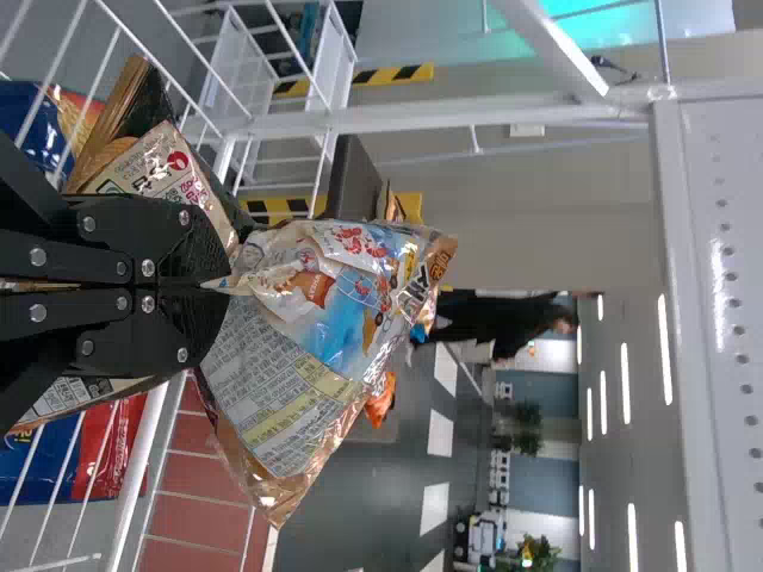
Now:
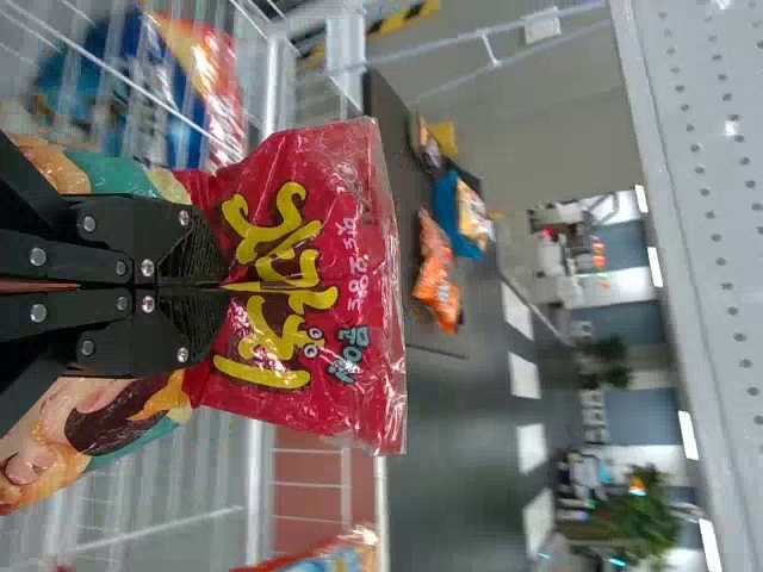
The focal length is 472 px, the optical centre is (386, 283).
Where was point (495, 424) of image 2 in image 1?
[406, 482]
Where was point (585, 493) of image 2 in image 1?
[478, 559]
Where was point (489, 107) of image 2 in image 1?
[462, 190]
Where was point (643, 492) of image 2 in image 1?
[530, 563]
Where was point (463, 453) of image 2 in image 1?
[366, 512]
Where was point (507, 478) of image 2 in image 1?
[407, 539]
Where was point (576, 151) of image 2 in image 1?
[537, 250]
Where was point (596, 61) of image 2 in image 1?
[574, 172]
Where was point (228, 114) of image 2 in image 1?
hidden
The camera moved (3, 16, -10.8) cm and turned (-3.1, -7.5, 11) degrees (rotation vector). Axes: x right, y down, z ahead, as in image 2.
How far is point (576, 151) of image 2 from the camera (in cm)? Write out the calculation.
In image 1: (537, 250)
Lens distortion: small
Without the rotation = (537, 250) rotated by (3.1, 7.5, -11) degrees = (597, 186)
Parallax in y = 186 - 151 = 35 px
Pixels from centre = 186 - 283 = -97 px
Depth = (focal length · move down - pixels from centre · move ahead) / parallax = (472 · 16 - (-97) · (-10.8)) / 35 = (7552 - 1047.6) / 35 = 6504.4 / 35 = 185.8 cm
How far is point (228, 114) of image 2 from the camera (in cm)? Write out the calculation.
In image 1: hidden, so can't triangulate
Estimated depth ≈ 47.3 cm
